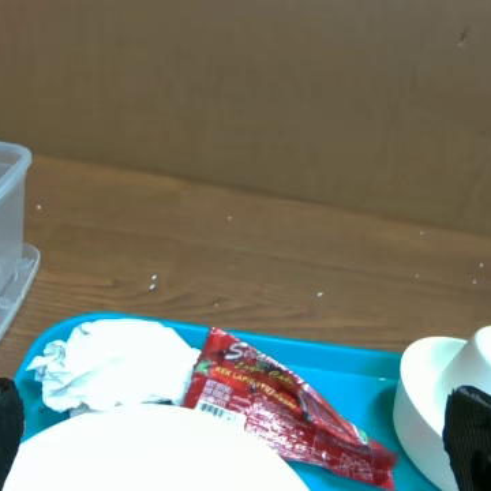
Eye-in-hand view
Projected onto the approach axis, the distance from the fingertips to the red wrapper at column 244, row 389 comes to 0.142 m.
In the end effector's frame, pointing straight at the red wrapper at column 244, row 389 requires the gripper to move down.
